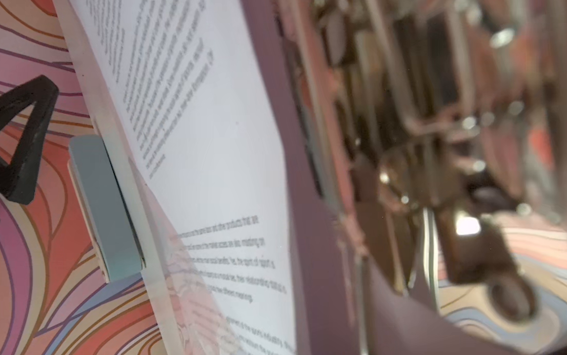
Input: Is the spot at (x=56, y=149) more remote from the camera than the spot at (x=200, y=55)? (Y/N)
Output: Y
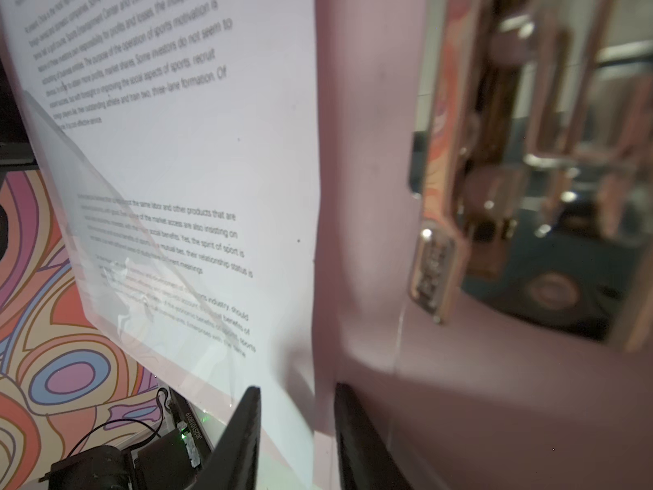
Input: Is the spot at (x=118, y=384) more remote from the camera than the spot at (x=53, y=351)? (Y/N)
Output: Y
